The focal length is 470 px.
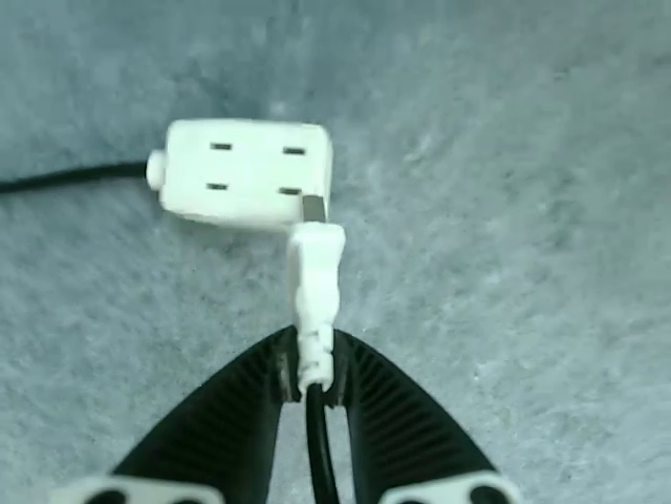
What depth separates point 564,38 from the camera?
14.2 centimetres

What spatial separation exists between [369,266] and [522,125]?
70mm

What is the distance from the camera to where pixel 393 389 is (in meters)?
0.10

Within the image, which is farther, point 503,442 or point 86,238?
point 503,442

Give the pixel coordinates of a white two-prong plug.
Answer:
(316, 277)

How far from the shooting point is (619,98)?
0.488 feet

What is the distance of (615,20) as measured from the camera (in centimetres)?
13.9

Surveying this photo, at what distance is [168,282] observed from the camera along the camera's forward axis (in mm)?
179

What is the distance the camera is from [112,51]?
0.476 feet

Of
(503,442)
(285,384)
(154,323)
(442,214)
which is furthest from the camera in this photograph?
(503,442)

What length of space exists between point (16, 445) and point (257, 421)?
19.0 centimetres

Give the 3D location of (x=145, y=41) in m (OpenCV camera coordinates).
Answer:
(-0.061, -0.064, 0.144)

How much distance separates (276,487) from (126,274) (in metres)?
0.12

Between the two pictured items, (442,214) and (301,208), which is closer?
(301,208)

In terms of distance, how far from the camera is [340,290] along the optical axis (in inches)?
7.05

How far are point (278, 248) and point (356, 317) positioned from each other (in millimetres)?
41

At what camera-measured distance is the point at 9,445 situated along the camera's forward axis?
217 millimetres

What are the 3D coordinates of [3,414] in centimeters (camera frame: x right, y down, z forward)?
(-15.3, 7.2, 20.9)

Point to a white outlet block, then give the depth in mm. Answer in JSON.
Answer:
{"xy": [247, 173], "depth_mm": 143}
